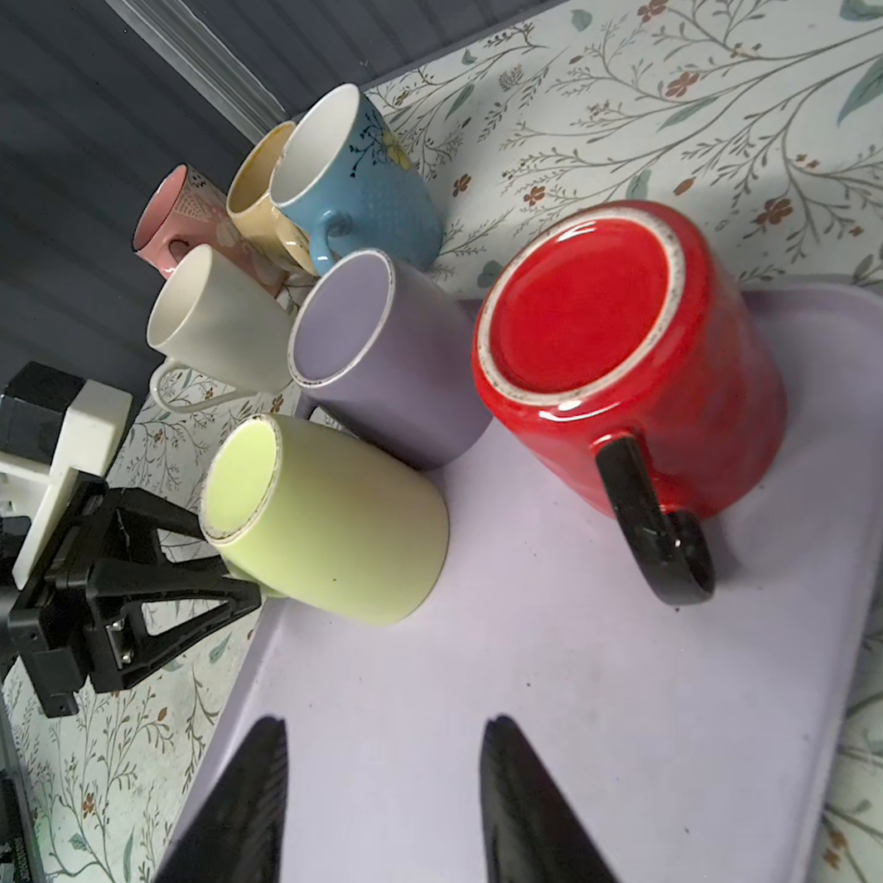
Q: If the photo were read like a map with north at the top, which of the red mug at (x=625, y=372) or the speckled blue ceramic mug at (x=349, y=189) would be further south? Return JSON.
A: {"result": "the red mug"}
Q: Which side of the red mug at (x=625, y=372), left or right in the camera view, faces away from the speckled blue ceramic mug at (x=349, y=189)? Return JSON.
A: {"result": "right"}
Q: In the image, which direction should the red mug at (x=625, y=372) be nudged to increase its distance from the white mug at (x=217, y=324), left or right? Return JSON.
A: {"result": "right"}
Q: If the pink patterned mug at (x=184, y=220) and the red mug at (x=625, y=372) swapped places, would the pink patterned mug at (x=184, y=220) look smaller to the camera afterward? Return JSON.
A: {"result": "no"}
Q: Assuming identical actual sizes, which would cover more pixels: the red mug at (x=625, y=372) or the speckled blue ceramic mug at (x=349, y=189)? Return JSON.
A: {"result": "the red mug"}
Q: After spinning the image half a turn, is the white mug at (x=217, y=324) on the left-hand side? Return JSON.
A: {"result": "no"}
